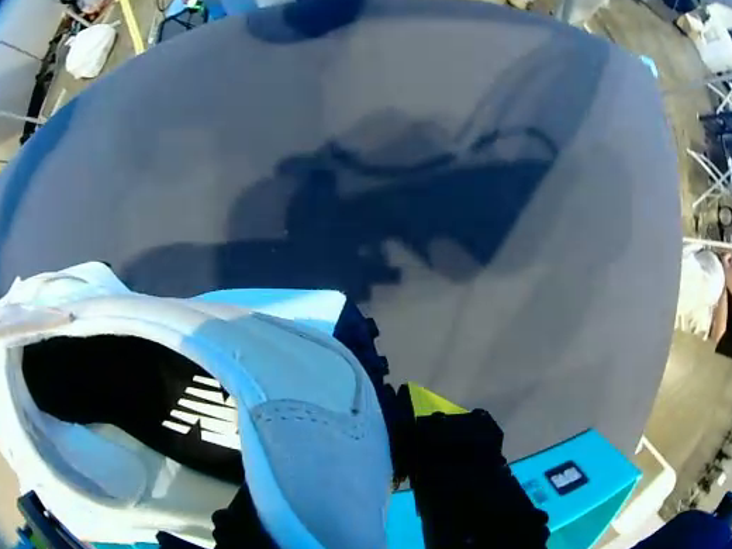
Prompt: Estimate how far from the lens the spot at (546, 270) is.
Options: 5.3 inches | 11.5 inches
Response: 11.5 inches

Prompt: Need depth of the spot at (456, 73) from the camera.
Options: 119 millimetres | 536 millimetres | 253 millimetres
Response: 253 millimetres

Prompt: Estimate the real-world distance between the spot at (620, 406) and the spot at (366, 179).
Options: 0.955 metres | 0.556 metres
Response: 0.556 metres

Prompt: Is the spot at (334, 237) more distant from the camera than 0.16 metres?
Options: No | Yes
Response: Yes

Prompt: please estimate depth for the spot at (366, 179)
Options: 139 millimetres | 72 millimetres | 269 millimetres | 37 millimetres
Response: 269 millimetres

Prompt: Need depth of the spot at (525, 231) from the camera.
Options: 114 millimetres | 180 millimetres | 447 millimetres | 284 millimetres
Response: 284 millimetres

